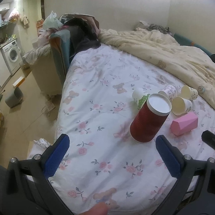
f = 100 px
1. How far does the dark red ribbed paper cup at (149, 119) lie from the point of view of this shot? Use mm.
206 millimetres.
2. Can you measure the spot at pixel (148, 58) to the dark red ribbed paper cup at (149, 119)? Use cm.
52.6 centimetres.
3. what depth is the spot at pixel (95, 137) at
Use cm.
26.6 centimetres.
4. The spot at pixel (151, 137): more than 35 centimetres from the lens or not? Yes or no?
No.
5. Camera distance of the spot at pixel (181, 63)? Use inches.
19.3 inches.
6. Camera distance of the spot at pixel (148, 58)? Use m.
0.566 metres.
